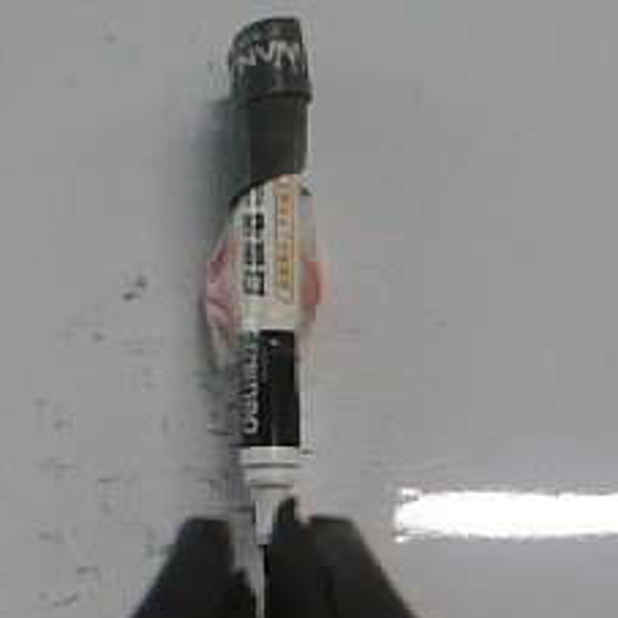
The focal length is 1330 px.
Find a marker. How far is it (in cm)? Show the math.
Position in the image: (268, 58)
Edge pixels: (241, 280), (309, 279)
Size in the image = sqrt((309 - 241)^2 + (280 - 279)^2) = 68 px
True size ≈ 1.7 cm
Depth = focal length * true size / size in the image = 1330 * 1.7 / 68 = 33.2 cm
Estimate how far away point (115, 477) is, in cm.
33.9
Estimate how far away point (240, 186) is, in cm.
33.3
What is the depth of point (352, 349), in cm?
34.5
